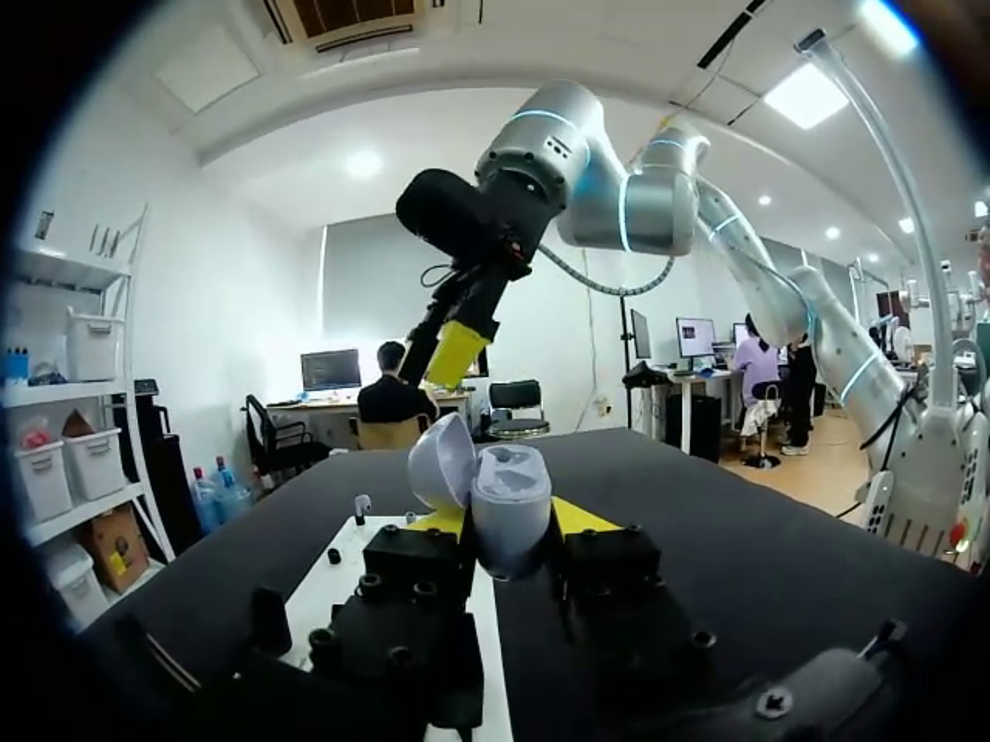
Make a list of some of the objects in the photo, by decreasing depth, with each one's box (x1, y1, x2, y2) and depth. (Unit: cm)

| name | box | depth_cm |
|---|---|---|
| white desk | [656, 369, 741, 454] | 281.2 |
| white desk | [266, 393, 470, 447] | 261.9 |
| computer monitor | [300, 349, 362, 393] | 257.0 |
| computer monitor | [676, 318, 715, 359] | 255.9 |
| computer monitor | [631, 309, 651, 360] | 232.1 |
| black computer tower | [664, 394, 722, 462] | 216.3 |
| black office chair | [486, 380, 551, 441] | 205.2 |
| black office chair | [744, 382, 781, 468] | 184.2 |
| black office chair | [241, 394, 329, 476] | 171.0 |
| white board | [282, 516, 512, 742] | 19.0 |

